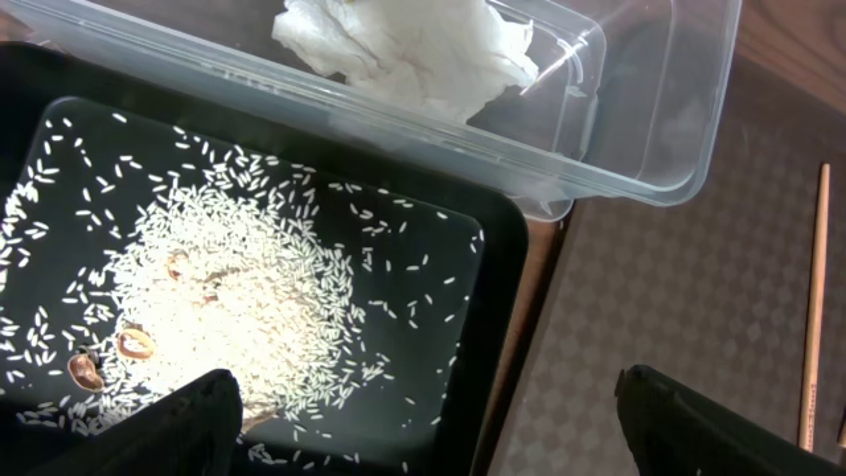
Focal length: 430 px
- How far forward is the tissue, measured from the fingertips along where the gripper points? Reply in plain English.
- Still 185 millimetres.
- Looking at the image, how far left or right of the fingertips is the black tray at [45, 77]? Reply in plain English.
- About 183 millimetres left.
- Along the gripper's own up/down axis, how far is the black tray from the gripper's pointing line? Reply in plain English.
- Roughly 52 millimetres up.
